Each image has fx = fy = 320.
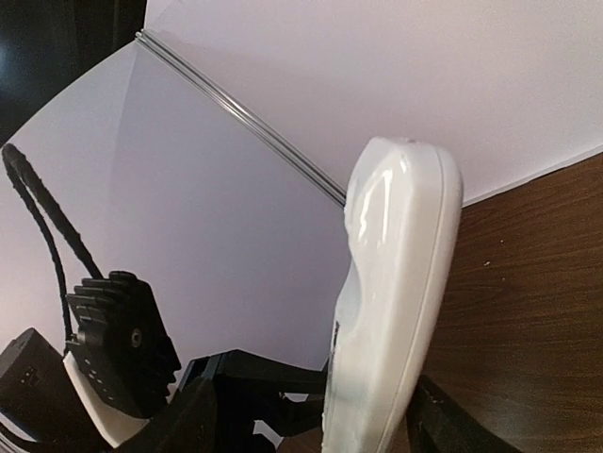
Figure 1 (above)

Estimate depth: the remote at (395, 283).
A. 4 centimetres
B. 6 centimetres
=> B
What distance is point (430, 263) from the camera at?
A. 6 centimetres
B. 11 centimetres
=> A
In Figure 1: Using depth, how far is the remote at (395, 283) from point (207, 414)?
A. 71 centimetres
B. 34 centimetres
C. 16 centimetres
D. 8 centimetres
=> D
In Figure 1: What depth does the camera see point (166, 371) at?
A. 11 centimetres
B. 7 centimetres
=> A
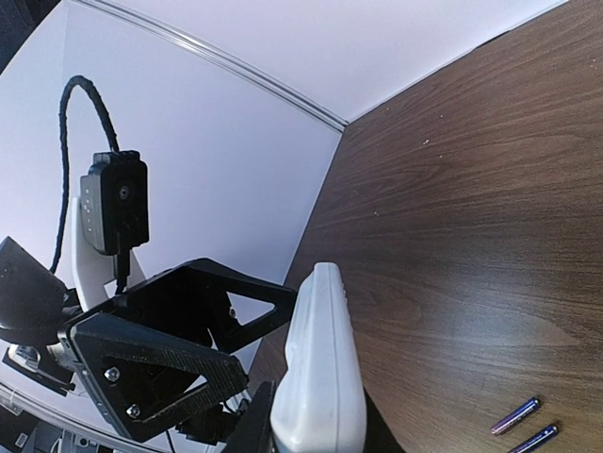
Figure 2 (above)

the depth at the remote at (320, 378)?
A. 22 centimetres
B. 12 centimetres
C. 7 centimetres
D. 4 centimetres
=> C
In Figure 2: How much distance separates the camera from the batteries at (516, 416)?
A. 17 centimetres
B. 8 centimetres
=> A
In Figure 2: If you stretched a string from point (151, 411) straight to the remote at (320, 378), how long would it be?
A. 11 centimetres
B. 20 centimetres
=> A
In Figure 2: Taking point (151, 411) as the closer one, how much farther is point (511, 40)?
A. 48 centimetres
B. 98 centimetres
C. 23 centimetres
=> C
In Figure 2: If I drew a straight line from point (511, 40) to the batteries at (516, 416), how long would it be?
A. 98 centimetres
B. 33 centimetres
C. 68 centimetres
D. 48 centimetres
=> D
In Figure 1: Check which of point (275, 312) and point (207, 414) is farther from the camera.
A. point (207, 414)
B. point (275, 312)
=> B
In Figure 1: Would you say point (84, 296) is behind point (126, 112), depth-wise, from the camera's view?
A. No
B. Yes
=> A
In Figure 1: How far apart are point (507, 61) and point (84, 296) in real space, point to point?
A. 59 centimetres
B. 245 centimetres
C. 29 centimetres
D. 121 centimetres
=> A
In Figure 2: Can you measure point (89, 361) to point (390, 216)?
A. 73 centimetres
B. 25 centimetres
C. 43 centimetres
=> C
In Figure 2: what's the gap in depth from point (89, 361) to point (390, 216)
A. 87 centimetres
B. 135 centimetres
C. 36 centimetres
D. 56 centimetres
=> C
